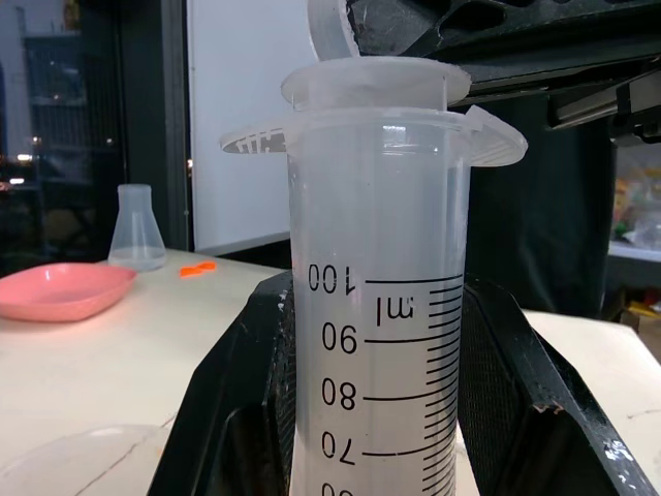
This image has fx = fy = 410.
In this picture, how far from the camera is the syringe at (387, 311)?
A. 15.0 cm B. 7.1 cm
B.
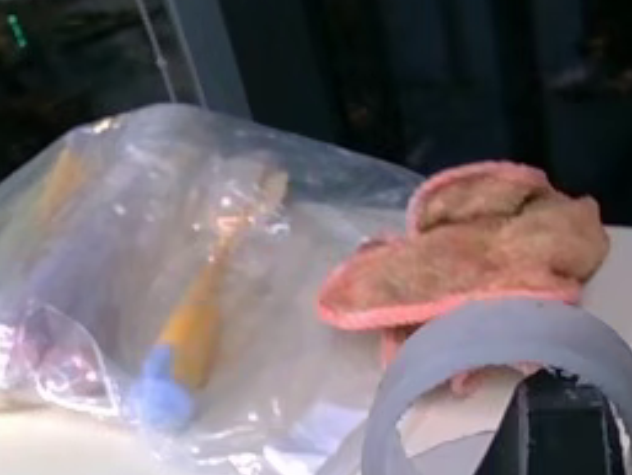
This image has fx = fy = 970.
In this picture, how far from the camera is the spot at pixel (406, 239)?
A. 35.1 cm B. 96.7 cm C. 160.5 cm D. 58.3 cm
D.
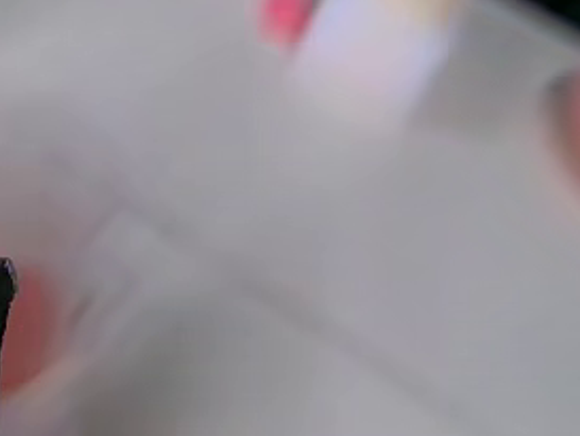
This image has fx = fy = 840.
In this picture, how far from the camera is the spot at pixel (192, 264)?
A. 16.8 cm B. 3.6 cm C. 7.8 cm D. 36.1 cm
D.
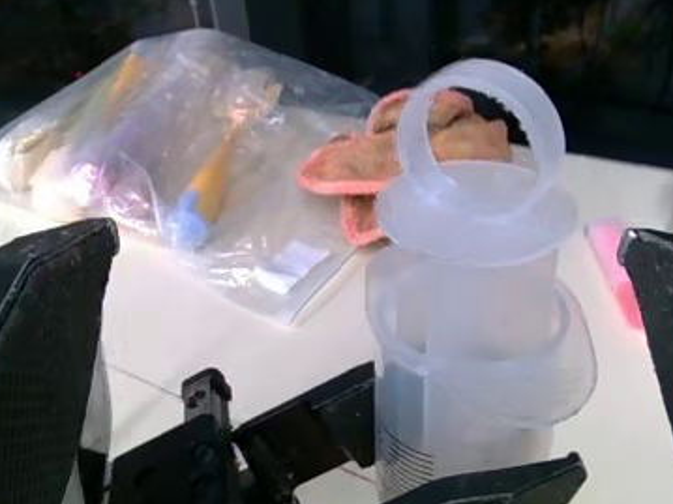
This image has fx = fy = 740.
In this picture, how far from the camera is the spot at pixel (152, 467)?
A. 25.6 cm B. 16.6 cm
B.
